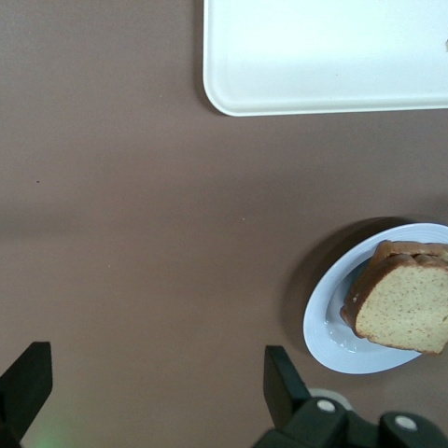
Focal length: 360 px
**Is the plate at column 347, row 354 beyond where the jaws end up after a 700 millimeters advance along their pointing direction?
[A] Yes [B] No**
[B] No

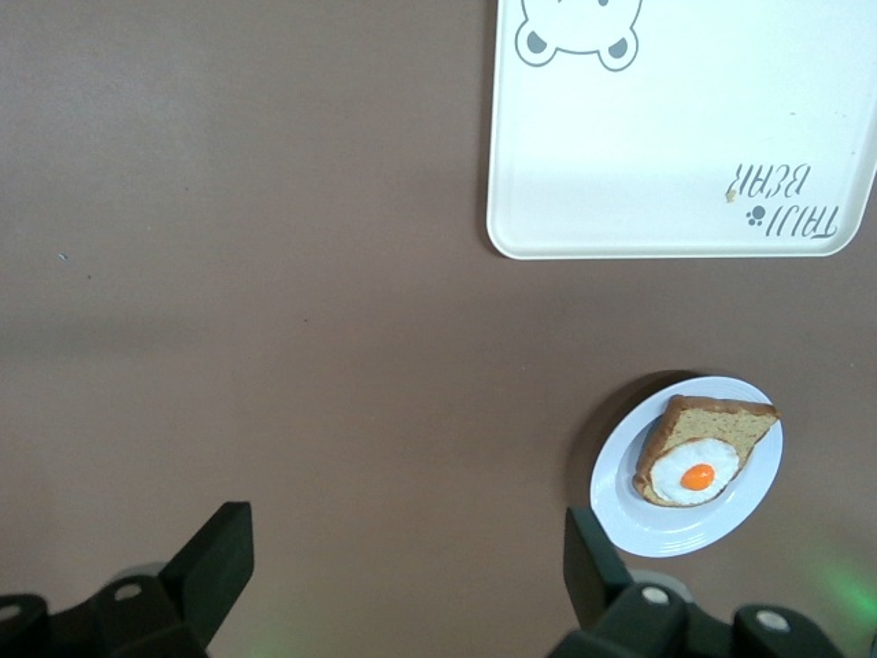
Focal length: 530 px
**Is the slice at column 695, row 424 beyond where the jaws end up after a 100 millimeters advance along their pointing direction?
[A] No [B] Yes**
[B] Yes

